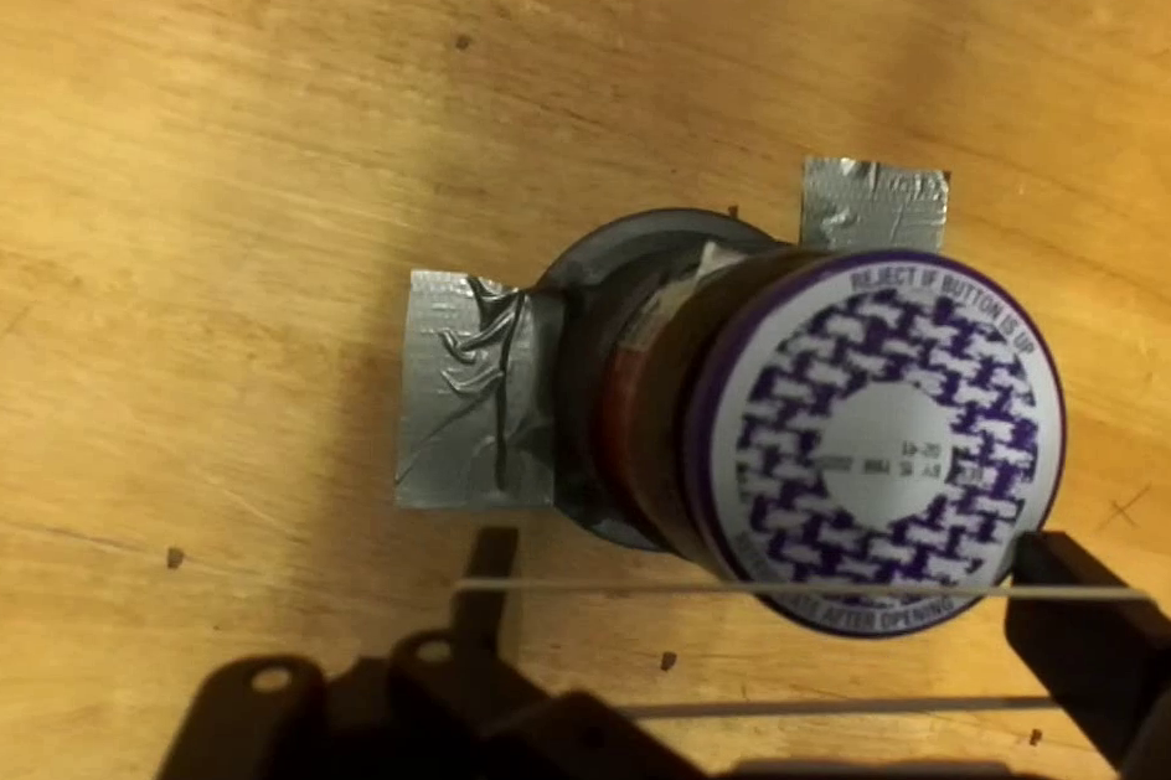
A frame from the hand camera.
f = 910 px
check: width of the purple-and-white lid at 872,428 < 3 cm? Answer yes or no.
No

